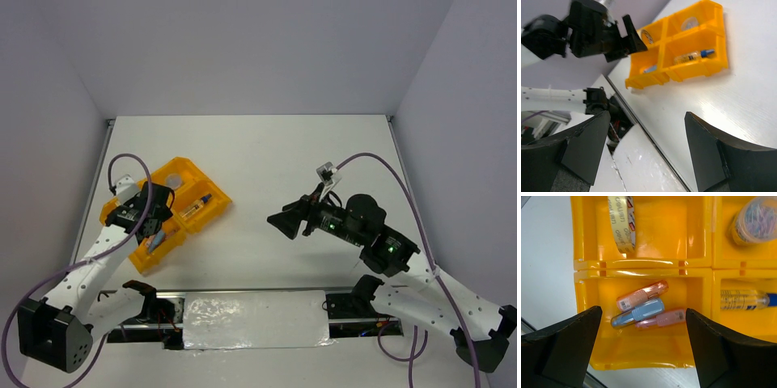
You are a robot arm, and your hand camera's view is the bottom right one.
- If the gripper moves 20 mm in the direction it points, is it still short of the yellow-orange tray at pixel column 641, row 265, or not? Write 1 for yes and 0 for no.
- 1
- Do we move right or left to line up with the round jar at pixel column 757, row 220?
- Right, that's it.
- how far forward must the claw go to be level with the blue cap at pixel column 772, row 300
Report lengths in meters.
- 0.059 m along the approach axis.
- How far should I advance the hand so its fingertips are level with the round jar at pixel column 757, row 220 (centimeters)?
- I'd say 12.2 cm.
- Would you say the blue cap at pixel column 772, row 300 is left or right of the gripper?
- I'm going with right.
